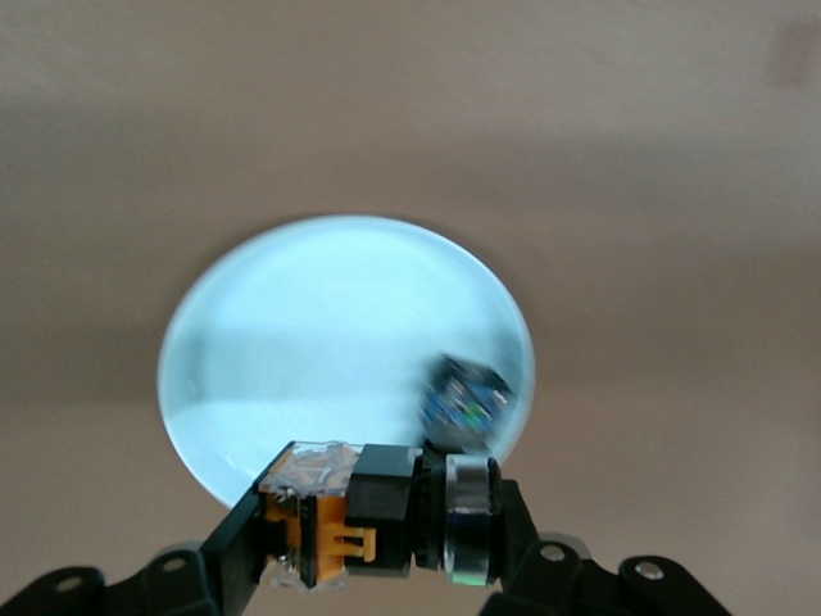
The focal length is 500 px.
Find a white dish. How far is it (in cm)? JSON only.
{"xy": [312, 334], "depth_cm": 25.1}
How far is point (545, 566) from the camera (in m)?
0.11
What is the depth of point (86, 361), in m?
0.24
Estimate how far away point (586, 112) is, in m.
0.23
